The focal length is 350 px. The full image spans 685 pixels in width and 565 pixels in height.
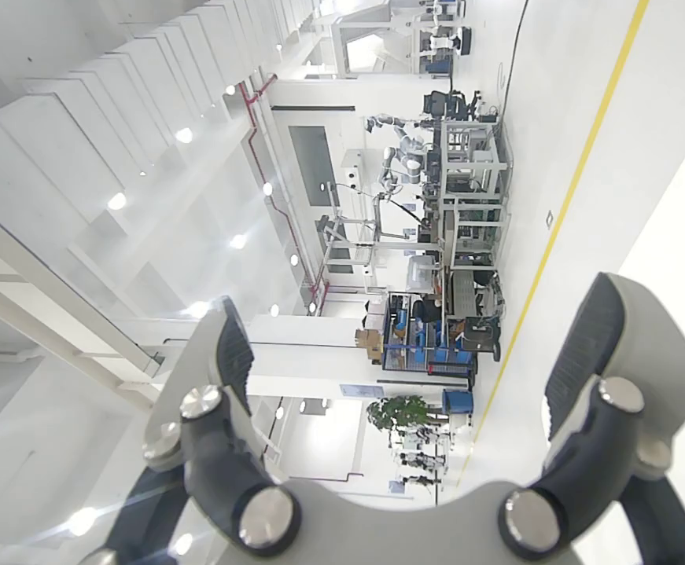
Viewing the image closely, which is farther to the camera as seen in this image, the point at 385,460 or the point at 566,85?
the point at 385,460

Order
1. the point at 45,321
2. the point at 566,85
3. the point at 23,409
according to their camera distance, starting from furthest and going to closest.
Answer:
the point at 23,409, the point at 45,321, the point at 566,85

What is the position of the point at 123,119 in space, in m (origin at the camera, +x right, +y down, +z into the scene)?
(-1.919, -1.488, 3.544)

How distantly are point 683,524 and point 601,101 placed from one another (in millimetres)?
2487

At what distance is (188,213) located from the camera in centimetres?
561.1

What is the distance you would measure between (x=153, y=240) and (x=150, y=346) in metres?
1.684

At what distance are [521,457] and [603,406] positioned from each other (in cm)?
367.2

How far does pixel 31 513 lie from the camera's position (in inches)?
174.61

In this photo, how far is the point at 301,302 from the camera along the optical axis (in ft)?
26.520

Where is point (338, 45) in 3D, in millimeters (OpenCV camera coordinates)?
(-21, -4325, 6334)

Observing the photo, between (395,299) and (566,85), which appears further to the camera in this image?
(395,299)

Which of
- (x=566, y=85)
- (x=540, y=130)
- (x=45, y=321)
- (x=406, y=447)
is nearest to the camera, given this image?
(x=566, y=85)

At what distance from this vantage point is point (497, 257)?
13.927ft

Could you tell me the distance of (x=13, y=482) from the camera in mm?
4360

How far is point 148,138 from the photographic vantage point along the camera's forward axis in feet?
12.421

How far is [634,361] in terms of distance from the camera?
0.070 meters

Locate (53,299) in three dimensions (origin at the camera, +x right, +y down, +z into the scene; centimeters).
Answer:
(-235.2, 13.1, 344.9)

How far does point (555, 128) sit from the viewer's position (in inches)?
95.43

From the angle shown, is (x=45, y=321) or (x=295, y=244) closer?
(x=45, y=321)

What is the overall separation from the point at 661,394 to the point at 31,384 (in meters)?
5.766

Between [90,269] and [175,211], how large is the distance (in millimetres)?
1220

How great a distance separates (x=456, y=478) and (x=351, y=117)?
6.887 metres

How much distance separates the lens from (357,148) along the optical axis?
22.923ft
